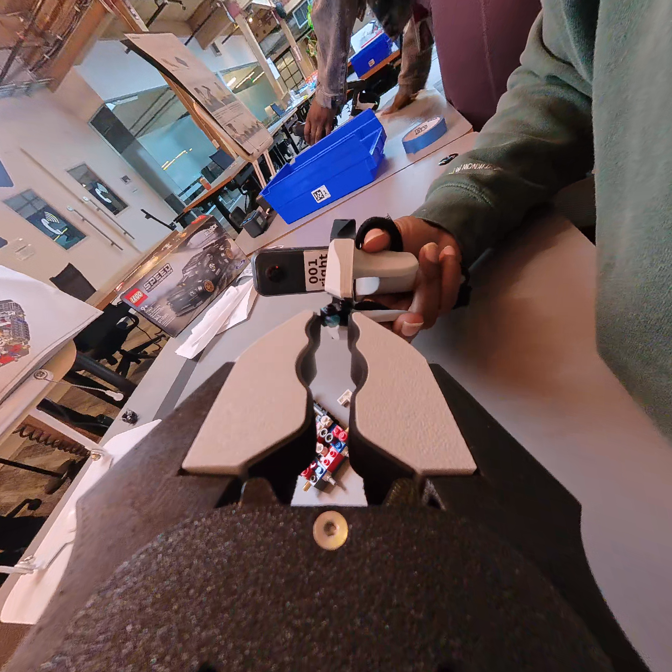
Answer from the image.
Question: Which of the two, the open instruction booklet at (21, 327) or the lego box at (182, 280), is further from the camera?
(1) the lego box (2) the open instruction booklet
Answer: 1

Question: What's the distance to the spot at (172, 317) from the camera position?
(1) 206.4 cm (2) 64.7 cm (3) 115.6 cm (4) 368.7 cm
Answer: 2

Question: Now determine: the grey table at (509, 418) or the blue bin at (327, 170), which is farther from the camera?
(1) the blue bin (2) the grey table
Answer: 1

